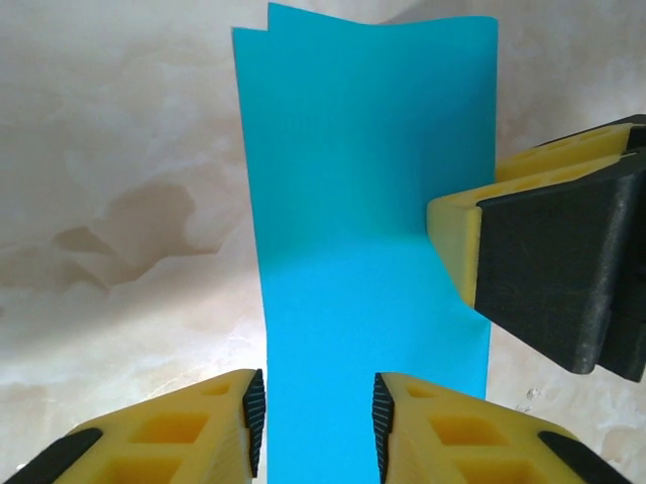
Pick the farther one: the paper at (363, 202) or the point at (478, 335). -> the point at (478, 335)
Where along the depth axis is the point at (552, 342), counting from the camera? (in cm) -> 11.2 centimetres
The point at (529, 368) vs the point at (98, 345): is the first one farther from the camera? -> yes
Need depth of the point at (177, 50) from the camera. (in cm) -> 12.0 centimetres
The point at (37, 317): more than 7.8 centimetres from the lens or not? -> yes
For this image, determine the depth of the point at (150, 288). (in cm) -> 12.6 centimetres
